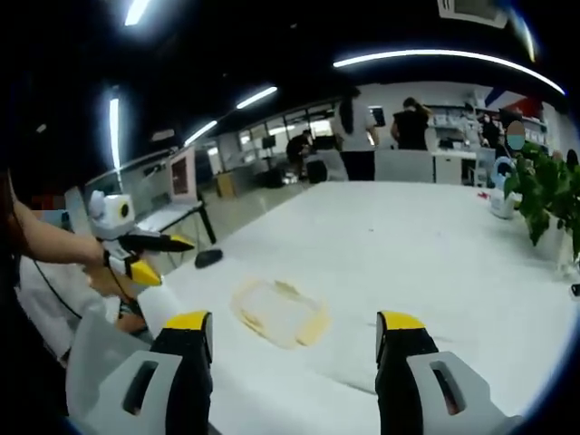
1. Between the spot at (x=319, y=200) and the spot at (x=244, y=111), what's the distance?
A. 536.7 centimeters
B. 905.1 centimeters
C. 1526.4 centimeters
A
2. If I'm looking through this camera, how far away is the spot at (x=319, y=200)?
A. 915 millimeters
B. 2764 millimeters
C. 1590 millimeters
A
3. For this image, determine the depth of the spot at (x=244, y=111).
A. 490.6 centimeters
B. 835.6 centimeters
A
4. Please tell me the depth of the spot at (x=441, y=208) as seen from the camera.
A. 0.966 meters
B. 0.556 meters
B
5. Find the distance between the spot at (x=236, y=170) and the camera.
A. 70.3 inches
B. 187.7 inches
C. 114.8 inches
B
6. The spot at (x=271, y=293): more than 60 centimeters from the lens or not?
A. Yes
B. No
B
